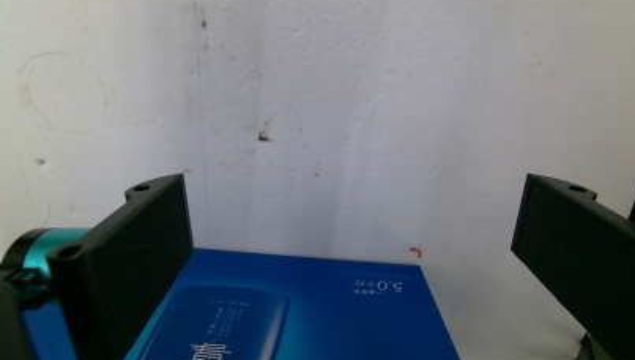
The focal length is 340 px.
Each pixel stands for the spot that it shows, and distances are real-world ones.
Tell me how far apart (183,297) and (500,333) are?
244 mm

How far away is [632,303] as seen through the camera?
6.5cm

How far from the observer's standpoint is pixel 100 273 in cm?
6.2

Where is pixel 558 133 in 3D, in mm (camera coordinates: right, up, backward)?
(158, 31, -220)

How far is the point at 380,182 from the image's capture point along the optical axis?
0.23m

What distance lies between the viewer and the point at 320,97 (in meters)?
0.22

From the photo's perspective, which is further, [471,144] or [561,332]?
[561,332]

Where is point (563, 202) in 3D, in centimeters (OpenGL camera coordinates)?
(6.0, -0.6, -8.2)

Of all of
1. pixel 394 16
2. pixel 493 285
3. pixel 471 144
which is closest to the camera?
pixel 394 16

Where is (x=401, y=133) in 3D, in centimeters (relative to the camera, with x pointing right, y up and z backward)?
(5.5, 3.0, -22.3)

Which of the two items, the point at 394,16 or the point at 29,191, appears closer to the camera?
the point at 394,16

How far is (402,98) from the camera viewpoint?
0.22 meters

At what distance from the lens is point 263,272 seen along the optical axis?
0.23 metres

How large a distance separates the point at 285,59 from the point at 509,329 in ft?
0.88

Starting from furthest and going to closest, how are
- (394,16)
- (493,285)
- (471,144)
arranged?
(493,285) > (471,144) > (394,16)

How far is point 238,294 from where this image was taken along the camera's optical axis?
0.671 ft

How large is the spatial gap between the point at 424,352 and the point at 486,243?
0.11m

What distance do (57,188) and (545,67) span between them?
0.34m

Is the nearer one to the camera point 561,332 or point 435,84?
point 435,84

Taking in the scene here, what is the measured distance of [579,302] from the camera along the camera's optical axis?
3.06 inches

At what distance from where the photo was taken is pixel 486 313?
26.6 cm

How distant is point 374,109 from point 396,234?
91mm

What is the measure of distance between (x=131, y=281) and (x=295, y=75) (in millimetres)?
167
